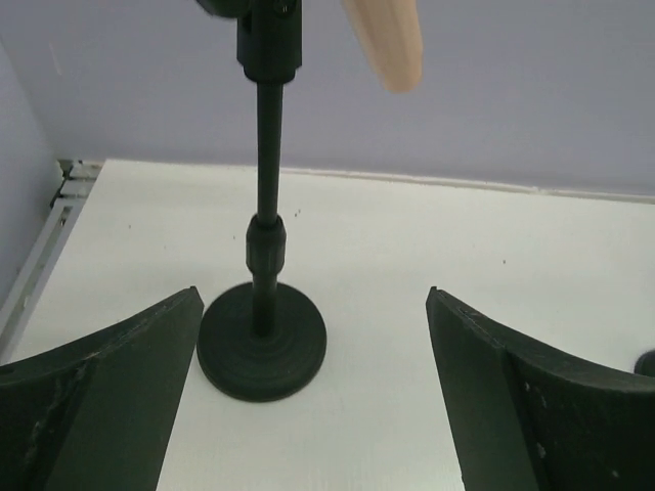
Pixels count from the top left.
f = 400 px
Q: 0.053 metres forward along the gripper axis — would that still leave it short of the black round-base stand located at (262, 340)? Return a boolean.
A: True
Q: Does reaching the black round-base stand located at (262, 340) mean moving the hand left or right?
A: left
